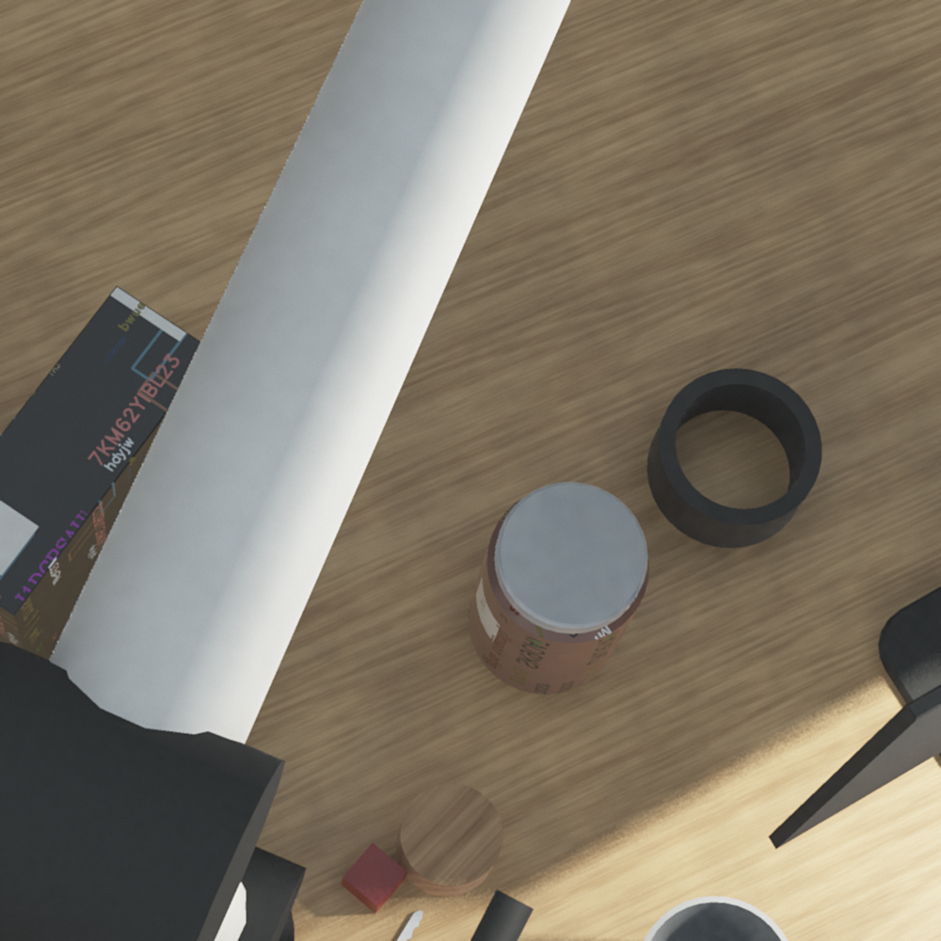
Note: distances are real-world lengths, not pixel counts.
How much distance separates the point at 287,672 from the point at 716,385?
0.30 meters

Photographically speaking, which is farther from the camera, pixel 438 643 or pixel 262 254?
pixel 438 643

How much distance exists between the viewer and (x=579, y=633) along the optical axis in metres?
1.49

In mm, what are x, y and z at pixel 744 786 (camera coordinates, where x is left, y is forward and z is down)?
(-157, 1606, 181)

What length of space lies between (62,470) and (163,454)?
45.2cm

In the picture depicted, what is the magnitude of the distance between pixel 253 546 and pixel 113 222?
774 millimetres

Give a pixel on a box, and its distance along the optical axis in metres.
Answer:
(80, 461), 1.398 metres

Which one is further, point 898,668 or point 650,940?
point 898,668

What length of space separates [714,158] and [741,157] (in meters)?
0.02

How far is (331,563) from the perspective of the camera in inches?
63.98

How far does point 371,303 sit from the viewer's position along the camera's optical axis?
3.206 ft

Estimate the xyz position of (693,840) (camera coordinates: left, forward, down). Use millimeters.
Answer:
(-127, 1594, 211)

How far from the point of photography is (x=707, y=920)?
152.6 centimetres

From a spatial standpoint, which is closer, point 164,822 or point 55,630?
point 164,822

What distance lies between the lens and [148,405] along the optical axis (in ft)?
4.63

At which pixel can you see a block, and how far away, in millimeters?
(374, 878), 1546 millimeters

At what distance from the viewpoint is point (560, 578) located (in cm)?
148.1

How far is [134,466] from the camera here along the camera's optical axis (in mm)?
1415

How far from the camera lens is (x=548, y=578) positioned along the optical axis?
4.857 feet
